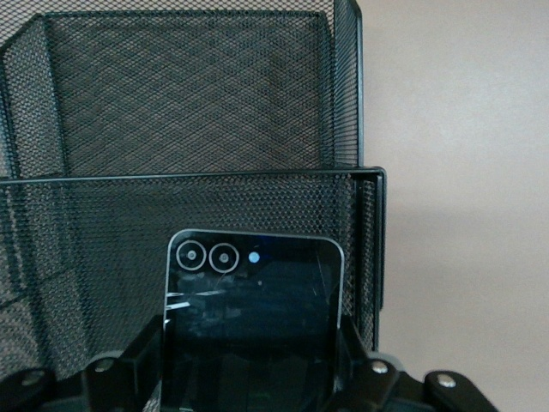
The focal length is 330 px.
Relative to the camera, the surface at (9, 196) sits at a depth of 24 cm.
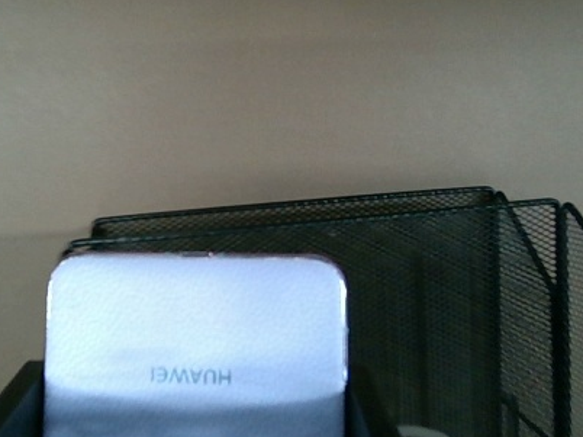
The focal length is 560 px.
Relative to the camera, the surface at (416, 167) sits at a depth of 35 cm.
